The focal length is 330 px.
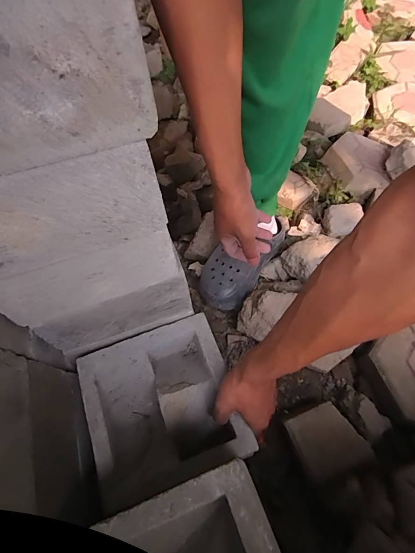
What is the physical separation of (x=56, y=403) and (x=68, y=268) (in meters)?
0.189

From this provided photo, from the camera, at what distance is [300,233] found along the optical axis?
0.805 m

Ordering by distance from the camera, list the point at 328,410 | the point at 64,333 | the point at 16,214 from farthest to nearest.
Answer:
the point at 328,410 → the point at 64,333 → the point at 16,214

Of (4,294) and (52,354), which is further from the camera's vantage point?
(52,354)

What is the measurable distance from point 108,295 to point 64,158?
193 millimetres

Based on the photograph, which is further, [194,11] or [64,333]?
[64,333]

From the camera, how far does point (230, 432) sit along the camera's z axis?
1.373 ft

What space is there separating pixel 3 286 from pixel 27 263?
4.1 centimetres

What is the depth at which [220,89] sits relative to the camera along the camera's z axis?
12.36 inches

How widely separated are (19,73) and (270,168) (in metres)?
0.440

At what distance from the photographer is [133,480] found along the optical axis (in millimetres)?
394

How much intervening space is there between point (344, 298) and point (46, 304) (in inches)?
12.00

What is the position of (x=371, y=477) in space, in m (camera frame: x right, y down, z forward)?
(0.271, 0.332, 0.541)

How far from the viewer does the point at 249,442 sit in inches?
16.20

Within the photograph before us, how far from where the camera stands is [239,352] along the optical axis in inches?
26.32

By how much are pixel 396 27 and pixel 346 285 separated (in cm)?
146.9

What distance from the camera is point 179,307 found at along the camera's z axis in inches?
18.89

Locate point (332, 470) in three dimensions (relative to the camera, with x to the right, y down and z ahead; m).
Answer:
(0.203, 0.315, 0.534)

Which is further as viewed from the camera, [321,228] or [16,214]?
[321,228]

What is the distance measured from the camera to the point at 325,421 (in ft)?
1.807

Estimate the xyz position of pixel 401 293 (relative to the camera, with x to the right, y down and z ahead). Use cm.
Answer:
(12.3, 1.1, 20.8)

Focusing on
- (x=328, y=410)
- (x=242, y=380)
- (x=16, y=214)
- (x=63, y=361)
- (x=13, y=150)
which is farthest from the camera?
(x=328, y=410)

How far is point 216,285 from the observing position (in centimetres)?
68.2
